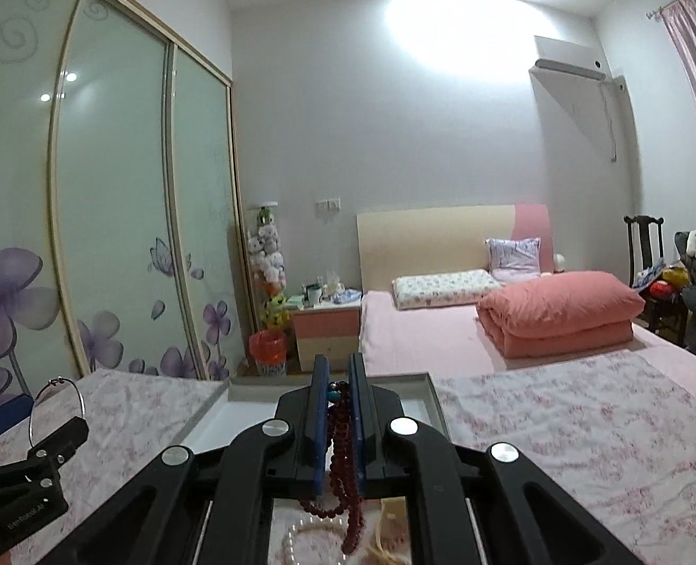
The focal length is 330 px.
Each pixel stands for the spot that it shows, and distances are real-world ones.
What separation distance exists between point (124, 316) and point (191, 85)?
4.830ft

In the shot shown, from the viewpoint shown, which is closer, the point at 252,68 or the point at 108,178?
the point at 108,178

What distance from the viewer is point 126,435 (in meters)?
0.36

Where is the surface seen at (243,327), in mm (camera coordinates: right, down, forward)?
(-767, 329, 2302)

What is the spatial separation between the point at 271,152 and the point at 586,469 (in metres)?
2.47

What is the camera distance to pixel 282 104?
7.152 ft

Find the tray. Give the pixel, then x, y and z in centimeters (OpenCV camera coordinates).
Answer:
(432, 393), at (11.7, 15.3, 42.2)

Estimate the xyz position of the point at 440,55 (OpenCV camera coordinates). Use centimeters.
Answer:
(73.0, -175.9, 200.7)

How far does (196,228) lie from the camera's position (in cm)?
174.9

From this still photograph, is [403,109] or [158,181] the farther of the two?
[403,109]

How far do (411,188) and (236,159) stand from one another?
1335 millimetres

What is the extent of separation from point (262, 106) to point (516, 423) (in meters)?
2.55

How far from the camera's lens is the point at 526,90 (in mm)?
1995

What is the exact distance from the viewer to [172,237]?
1.52m

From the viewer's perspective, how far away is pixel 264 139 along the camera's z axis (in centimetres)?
224.2

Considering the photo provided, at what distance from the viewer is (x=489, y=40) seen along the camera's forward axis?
6.353 ft

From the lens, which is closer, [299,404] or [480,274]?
[299,404]

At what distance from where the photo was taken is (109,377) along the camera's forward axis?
1.829 feet
